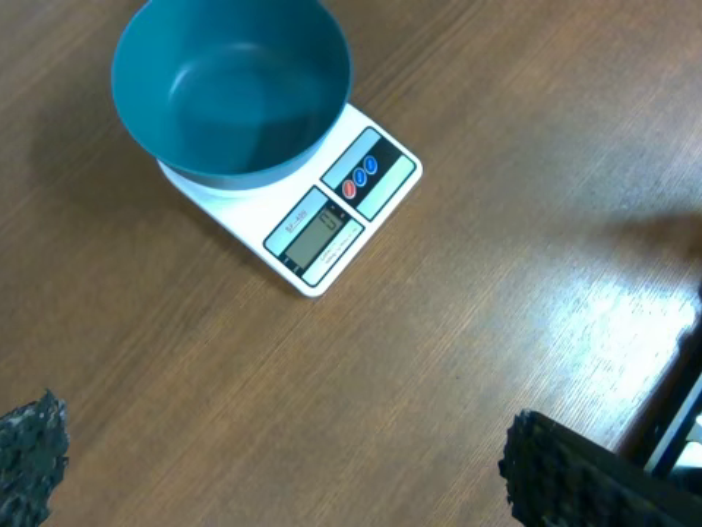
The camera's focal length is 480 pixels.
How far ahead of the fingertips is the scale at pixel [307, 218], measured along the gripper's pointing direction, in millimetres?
295mm
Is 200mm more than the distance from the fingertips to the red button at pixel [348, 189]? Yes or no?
No
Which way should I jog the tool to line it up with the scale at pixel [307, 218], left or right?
Right
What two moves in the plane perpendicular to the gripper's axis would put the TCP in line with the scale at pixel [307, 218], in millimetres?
11mm to the right, then 66mm down
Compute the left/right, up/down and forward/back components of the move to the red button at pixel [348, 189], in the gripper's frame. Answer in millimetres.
46mm to the right, then 47mm down, then 313mm forward
